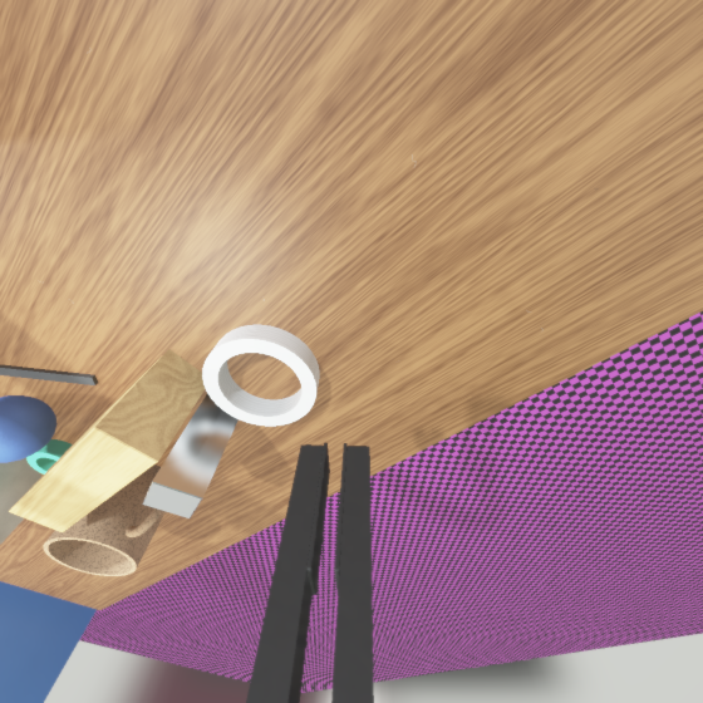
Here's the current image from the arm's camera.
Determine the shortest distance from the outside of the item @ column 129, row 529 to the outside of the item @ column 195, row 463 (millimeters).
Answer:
95
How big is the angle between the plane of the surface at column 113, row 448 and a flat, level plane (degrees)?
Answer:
0
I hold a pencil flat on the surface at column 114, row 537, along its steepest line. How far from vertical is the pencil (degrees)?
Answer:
1
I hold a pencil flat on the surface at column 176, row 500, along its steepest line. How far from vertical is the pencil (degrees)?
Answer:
90
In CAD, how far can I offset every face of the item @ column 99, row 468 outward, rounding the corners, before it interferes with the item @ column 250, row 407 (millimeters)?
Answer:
8
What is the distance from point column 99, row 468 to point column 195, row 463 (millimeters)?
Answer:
65
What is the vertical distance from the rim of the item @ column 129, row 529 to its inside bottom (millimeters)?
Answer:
90
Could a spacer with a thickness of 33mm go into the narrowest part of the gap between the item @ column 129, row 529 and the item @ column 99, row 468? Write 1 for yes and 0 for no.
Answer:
0
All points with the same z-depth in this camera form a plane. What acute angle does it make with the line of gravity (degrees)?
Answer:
56
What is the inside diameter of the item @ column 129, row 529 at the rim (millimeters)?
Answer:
83
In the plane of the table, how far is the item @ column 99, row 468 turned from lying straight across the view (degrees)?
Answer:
40
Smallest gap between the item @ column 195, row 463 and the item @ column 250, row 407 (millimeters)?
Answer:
7
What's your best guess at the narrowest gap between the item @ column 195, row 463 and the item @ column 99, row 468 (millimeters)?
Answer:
8
